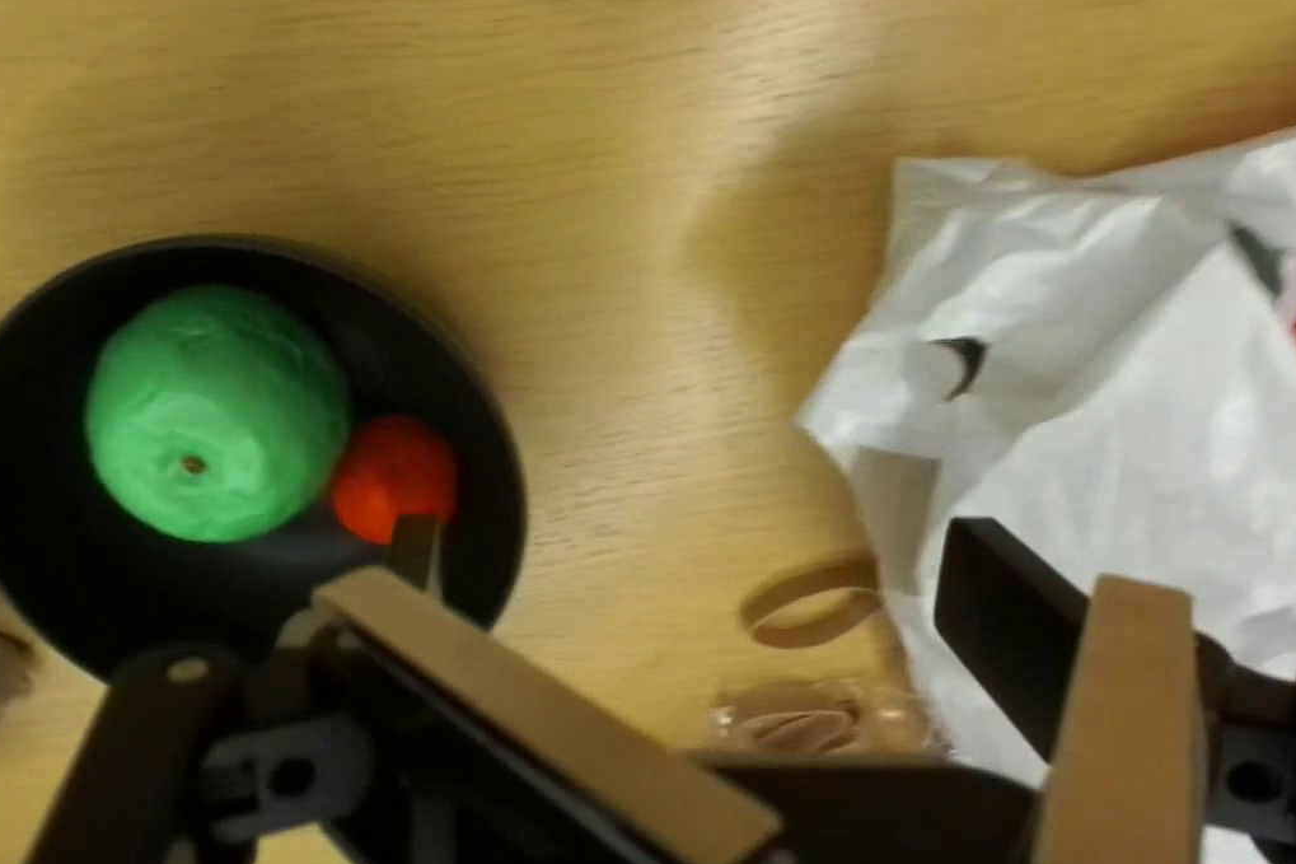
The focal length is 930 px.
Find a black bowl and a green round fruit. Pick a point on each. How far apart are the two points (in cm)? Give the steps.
Black bowl: at (210, 591), depth ~ 34.6 cm
Green round fruit: at (210, 424), depth ~ 26.3 cm
Gap in the image plane ~ 6.8 cm
Depth gap = 34.6 - 26.3 = 8.3 cm
Total distance = sqrt(gap in the image plane**2 + depth gap**2) = sqrt(6.8**2 + 8.3**2) = 10.7 cm
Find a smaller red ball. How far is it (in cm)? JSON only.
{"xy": [397, 468], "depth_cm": 29.7}
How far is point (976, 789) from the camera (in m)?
0.09
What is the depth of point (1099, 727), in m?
0.09
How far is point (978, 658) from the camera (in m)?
0.15
